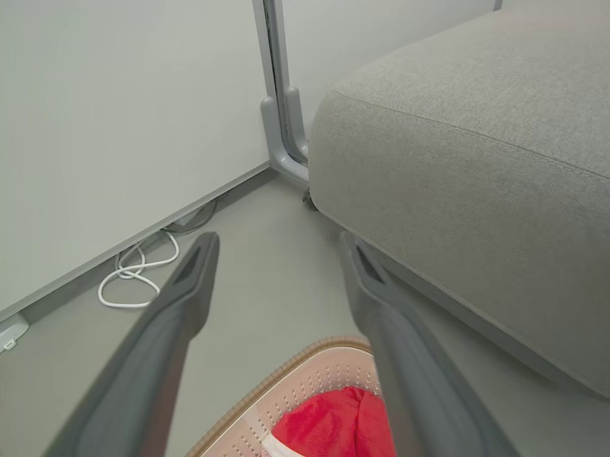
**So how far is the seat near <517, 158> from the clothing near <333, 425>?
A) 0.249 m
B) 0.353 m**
B

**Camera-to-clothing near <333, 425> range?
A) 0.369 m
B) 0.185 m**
A

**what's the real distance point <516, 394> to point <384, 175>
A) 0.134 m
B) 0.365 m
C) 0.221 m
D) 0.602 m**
B

